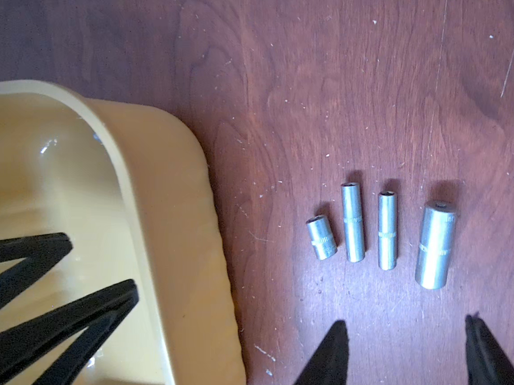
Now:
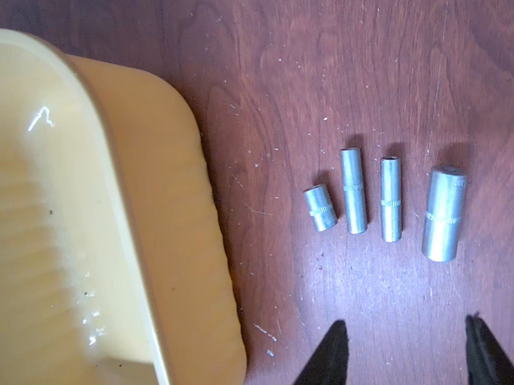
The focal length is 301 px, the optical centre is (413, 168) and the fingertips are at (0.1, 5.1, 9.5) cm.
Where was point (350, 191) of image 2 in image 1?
[349, 223]
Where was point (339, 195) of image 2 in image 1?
[339, 225]
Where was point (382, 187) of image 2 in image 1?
[379, 219]
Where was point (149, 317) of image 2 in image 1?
[160, 333]
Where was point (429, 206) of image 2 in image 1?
[422, 238]
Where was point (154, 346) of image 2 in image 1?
[164, 360]
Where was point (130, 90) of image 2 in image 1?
[145, 128]
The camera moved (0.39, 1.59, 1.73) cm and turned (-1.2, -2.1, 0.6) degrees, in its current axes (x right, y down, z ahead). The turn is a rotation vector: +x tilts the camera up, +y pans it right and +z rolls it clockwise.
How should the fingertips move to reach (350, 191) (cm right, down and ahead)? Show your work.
Same point in image 1: (349, 223)
Lens distortion: small, but non-square pixels can throw off triangulation
Depth by eye ≈ 17.2 cm
Right of the camera = (x − centre x) × depth / focal length = (350 − 413) × 17.2 / 301 = -3.6 cm
Down from the camera = (y − centre y) × depth / focal length = (191 − 168) × 17.2 / 301 = 1.3 cm
From the fingertips = (right, down, depth) − fingertips = (-3.6, 1.3, 17.2) − (0.1, 5.1, 9.5) = (-3.7, -3.8, 7.7) cm
Between the fingers? no
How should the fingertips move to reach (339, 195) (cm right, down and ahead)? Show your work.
Same point in image 1: (339, 225)
Lens distortion: small, but non-square pixels can throw off triangulation
Depth by eye ≈ 18.4 cm
Right of the camera ≈ -4.5 cm
Down from the camera ≈ 1.5 cm
From the fingertips = (right, down, depth) − fingertips = (-4.5, 1.5, 18.4) − (0.1, 5.1, 9.5) = (-4.6, -3.6, 8.9) cm
Between the fingers? no
